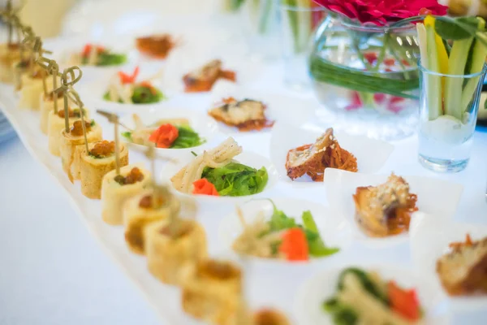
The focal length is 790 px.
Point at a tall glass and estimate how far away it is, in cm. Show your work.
Pixel: (298, 41)
Endpoints: (295, 88), (301, 6)
Span in the image = √((301 − 295)² + (88 − 6)²) = 82 px
Real span ≈ 8.3 cm
Distance from the camera = focal length × real span / span in the image = 790 × 8.3 / 82 = 80.0 cm
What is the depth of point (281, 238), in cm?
52.5
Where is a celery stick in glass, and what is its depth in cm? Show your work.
Pixel: (433, 78)
Endpoints: (430, 24), (436, 118)
Span in the image = √((436 − 430)² + (118 − 24)²) = 94 px
Real span ≈ 7.1 cm
Distance from the camera = focal length × real span / span in the image = 790 × 7.1 / 94 = 59.7 cm
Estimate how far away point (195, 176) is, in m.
0.609
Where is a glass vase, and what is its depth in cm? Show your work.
Pixel: (366, 77)
Endpoints: (329, 15), (403, 137)
Span in the image = √((403 − 329)² + (137 − 15)²) = 143 px
Real span ≈ 12.4 cm
Distance from the camera = focal length × real span / span in the image = 790 × 12.4 / 143 = 68.5 cm
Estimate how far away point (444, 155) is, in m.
0.625
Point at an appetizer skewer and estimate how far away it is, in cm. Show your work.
Pixel: (148, 210)
Endpoints: (131, 250), (153, 148)
Span in the image = √((153 − 131)² + (250 − 148)²) = 104 px
Real span ≈ 7.2 cm
Distance from the camera = focal length × real span / span in the image = 790 × 7.2 / 104 = 54.7 cm
